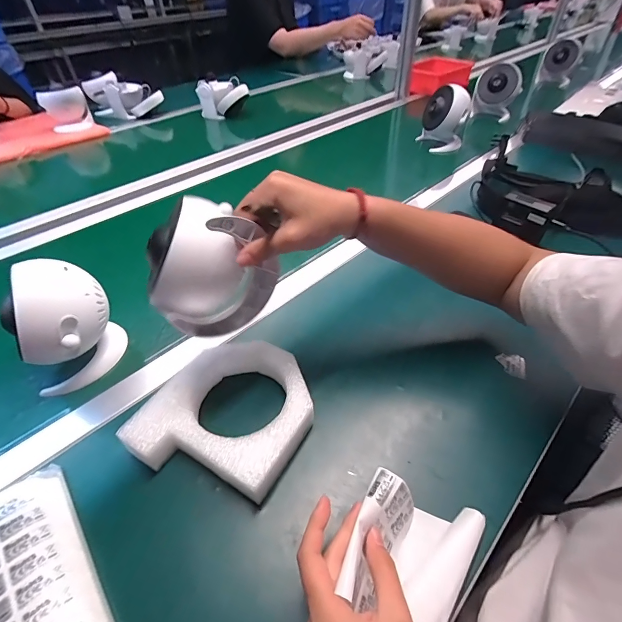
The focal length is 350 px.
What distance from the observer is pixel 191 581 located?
290mm

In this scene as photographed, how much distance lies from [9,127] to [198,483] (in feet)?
4.590

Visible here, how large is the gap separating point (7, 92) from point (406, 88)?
4.364ft

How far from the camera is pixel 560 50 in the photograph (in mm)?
1237

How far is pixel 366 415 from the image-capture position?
0.389 m

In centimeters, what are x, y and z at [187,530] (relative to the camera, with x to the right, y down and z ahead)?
(-10.9, 19.4, 31.3)

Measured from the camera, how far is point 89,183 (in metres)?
1.264

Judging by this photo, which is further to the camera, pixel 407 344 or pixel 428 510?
pixel 407 344

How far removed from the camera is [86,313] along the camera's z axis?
393 mm

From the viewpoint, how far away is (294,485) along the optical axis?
33.6cm

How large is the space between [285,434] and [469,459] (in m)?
0.184

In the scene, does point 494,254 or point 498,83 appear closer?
point 494,254

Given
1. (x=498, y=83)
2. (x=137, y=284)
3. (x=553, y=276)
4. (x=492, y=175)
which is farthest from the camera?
(x=498, y=83)

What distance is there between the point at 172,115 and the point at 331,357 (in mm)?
1123

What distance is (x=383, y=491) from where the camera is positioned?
288mm

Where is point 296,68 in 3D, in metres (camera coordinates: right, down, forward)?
(-0.075, -1.278, 1.866)

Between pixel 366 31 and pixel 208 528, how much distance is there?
5.883ft

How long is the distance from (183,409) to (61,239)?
0.546 m

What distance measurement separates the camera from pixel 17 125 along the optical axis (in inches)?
45.59

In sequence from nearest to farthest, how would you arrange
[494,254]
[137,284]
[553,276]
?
[553,276] → [494,254] → [137,284]

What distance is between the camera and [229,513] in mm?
322

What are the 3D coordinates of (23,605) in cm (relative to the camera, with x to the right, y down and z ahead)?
(-20.7, 21.2, 25.5)

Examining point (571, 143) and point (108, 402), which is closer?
point (108, 402)
